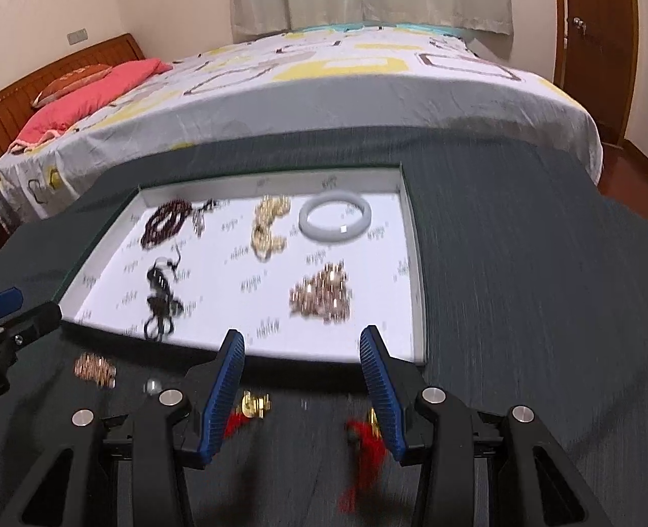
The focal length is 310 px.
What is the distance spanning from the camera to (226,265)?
268mm

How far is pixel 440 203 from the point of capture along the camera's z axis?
30.5cm

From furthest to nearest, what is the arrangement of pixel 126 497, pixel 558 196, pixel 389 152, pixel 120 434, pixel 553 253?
pixel 389 152 > pixel 558 196 > pixel 553 253 > pixel 126 497 > pixel 120 434

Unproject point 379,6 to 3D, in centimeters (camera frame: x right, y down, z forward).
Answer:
(33.3, -139.0, 125.3)

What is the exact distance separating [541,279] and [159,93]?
1.003 metres

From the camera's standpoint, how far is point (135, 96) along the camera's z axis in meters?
0.867

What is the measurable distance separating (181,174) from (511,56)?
1975 mm

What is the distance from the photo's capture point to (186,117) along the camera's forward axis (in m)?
0.530

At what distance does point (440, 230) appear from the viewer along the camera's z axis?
0.899 ft

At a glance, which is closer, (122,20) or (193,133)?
(193,133)

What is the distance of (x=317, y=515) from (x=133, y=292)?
0.247 metres

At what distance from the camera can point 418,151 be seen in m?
0.401

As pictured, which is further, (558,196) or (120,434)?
(558,196)

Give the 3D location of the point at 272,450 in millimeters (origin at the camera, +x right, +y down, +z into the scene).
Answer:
(-28, 110, 158)

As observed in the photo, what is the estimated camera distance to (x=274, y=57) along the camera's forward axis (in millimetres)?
782

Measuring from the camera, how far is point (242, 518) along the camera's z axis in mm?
127

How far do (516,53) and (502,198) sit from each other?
1841mm
